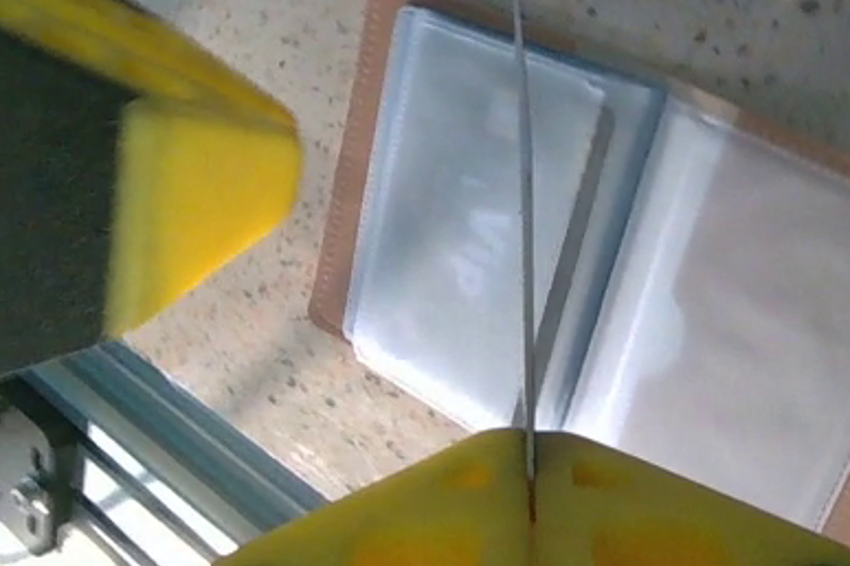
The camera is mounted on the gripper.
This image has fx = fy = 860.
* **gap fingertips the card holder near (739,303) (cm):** 8.6
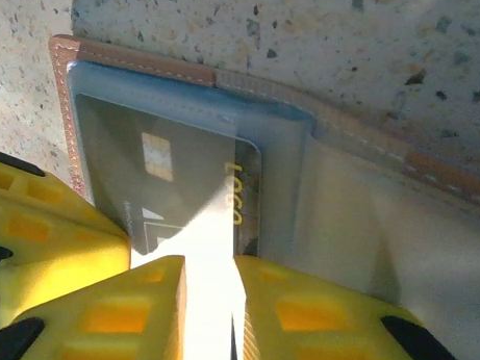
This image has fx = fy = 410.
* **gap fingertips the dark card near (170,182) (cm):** 2.3
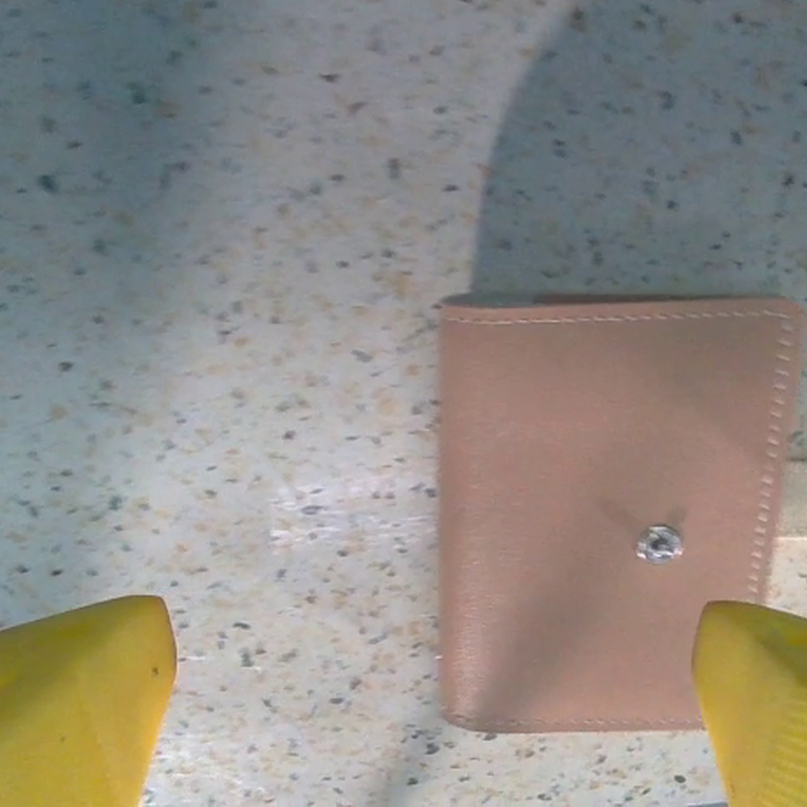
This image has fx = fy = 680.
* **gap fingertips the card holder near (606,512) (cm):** 6.6
